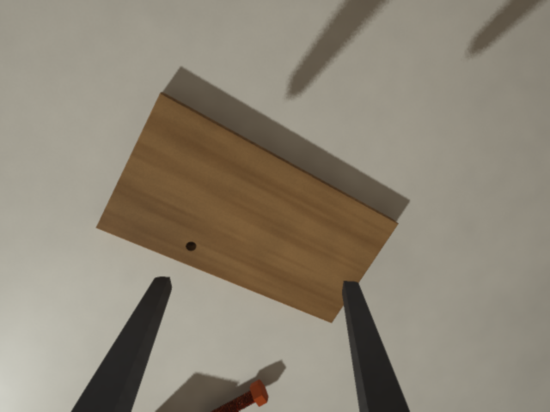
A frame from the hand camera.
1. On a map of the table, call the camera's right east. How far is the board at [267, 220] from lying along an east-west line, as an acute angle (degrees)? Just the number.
30
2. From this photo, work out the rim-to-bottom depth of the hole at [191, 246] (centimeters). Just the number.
0.7
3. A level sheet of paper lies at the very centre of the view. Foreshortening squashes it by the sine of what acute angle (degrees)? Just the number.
69
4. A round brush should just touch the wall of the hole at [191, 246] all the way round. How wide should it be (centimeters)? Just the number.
0.5
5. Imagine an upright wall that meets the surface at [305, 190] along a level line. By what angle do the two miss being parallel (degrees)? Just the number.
90
